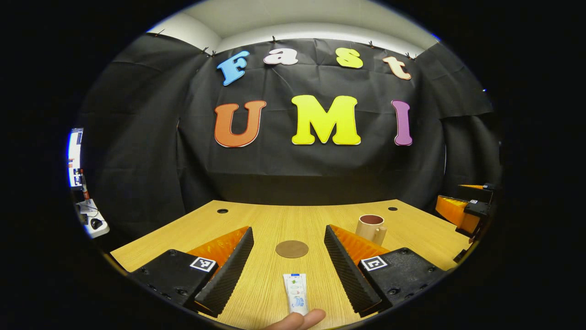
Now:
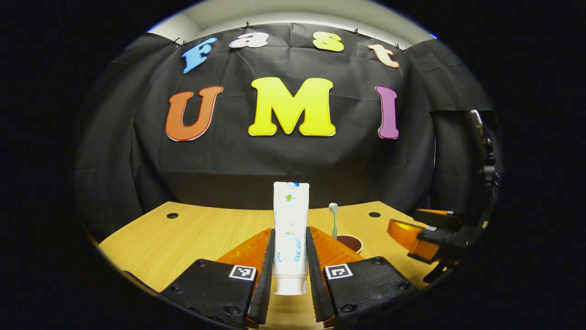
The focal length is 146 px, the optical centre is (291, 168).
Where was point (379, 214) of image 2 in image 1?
[398, 210]
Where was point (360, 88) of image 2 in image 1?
[379, 102]
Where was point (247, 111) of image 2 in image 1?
[290, 124]
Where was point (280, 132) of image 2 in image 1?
[317, 142]
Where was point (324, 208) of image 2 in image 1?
[351, 204]
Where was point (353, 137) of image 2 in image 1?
[374, 145]
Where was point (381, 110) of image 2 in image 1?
[396, 121]
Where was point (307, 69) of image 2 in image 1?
[335, 87]
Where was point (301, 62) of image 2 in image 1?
[329, 80]
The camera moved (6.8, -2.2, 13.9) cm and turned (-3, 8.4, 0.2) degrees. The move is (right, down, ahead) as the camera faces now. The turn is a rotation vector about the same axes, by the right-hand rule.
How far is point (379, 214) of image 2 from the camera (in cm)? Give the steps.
Same point in image 1: (398, 210)
Lens distortion: too large to triangulate
Depth ≈ 50.7 cm
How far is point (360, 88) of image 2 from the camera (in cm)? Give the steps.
Same point in image 1: (379, 102)
Lens distortion: too large to triangulate
Depth ≈ 55.5 cm
